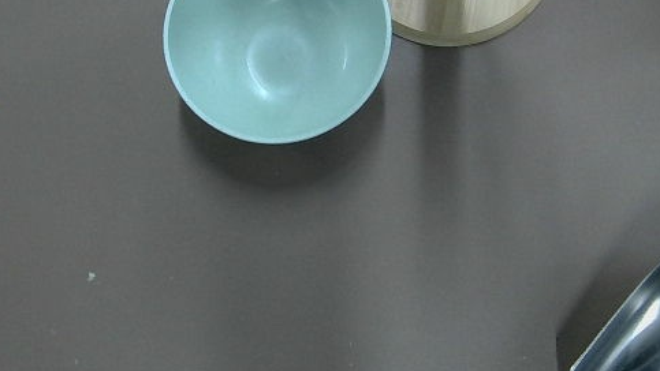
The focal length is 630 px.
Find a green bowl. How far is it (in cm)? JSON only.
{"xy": [276, 33], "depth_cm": 41.8}
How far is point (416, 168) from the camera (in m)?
0.407
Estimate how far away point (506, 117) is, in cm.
41.0
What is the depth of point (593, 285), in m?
0.389
